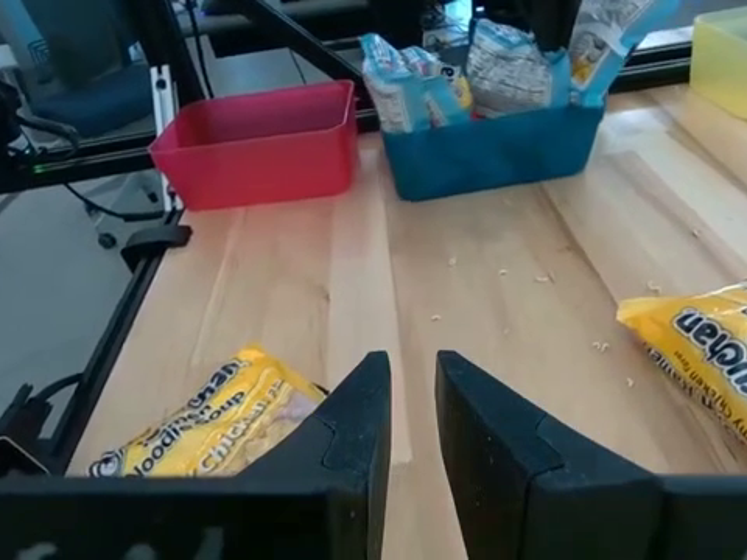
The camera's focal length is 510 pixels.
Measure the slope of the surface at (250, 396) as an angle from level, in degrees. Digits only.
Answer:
9
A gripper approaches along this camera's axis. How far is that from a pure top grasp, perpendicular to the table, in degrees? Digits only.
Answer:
51
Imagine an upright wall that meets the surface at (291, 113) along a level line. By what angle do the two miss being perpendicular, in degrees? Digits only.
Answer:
63
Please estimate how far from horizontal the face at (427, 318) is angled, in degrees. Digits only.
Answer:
0
